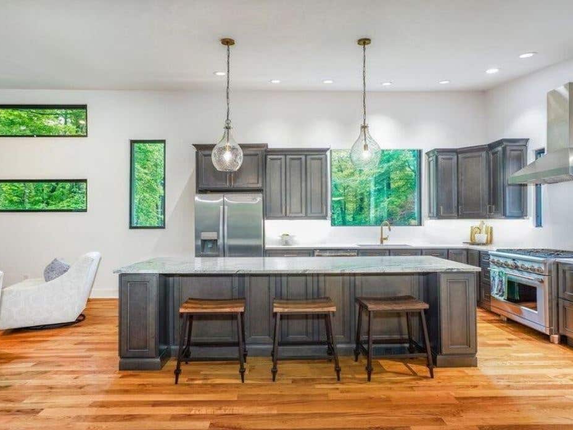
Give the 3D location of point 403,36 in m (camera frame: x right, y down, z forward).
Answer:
(1.24, -1.89, 3.87)

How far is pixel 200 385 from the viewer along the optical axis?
9.29 feet

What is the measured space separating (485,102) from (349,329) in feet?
15.0

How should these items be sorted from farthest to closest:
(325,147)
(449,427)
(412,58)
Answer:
(325,147), (412,58), (449,427)

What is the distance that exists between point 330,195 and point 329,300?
3157 millimetres

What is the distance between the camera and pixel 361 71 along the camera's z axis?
4.91 metres

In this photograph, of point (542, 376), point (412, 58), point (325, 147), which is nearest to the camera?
point (542, 376)

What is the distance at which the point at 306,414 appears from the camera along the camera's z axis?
7.80 feet

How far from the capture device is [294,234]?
19.3 feet

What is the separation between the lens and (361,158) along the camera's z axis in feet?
11.4

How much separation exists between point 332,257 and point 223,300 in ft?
4.13

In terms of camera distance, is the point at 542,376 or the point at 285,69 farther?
the point at 285,69

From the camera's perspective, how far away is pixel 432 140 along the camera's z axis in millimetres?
5870

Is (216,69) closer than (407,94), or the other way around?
(216,69)

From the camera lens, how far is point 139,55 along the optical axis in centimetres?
446

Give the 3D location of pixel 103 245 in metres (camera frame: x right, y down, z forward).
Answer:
(-2.85, 0.47, 5.87)

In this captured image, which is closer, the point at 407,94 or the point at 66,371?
the point at 66,371

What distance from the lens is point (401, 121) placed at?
5898mm

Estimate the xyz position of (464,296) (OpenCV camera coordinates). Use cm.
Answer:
(149, 68, 304)

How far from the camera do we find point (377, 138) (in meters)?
5.91

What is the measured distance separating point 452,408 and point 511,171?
3641 millimetres

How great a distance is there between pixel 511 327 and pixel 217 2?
182 inches

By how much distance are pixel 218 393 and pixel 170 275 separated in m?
1.07
